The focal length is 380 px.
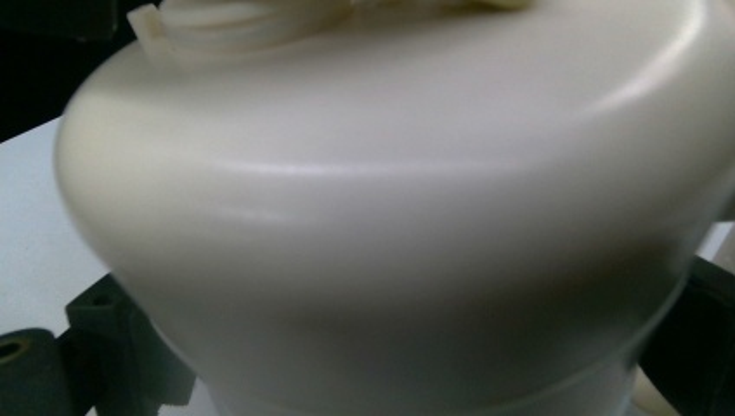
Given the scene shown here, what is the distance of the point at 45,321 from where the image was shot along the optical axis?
0.542 ft

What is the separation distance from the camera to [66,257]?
7.71 inches

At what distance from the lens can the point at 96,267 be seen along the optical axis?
0.187 m

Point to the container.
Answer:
(390, 215)

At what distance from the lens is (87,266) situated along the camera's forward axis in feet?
0.618

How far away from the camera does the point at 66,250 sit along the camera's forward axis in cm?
20.0

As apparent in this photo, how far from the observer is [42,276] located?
187 mm

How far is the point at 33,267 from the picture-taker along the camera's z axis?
0.633ft

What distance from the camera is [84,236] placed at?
0.205 m
